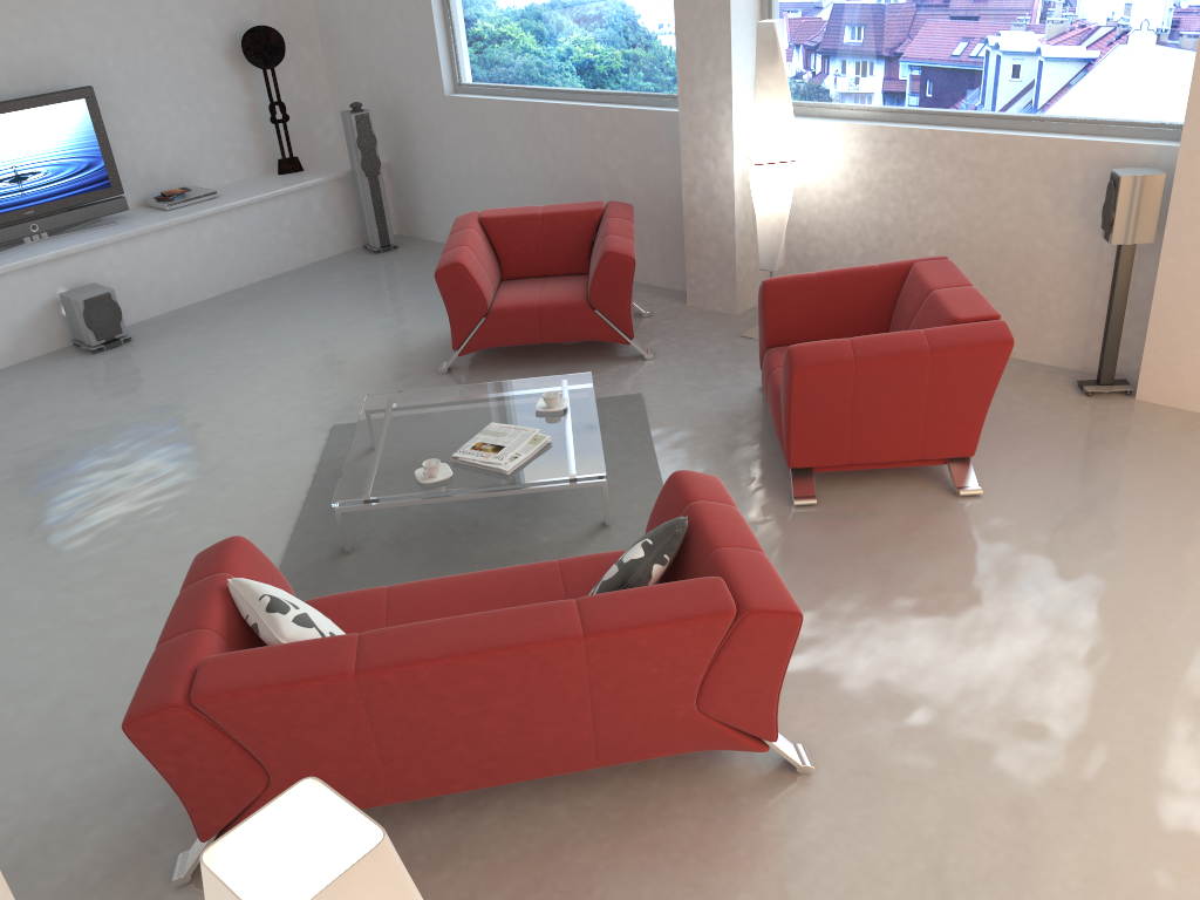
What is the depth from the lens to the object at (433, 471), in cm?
445.3
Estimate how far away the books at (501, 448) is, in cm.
463.3
